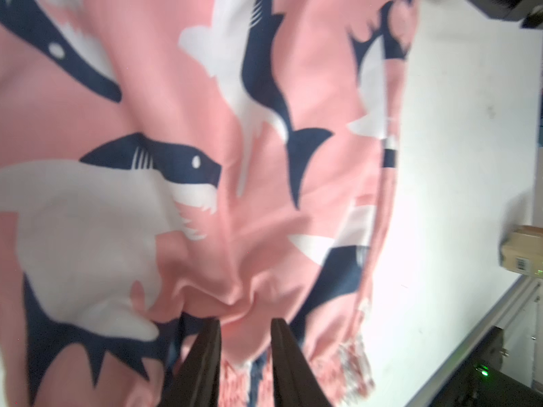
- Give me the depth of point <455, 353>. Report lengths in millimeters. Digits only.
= 330
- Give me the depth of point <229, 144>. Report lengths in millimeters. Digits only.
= 120
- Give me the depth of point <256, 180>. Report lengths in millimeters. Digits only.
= 127
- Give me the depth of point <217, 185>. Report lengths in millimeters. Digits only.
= 120
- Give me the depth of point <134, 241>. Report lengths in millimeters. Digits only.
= 109
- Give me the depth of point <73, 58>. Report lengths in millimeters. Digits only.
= 85
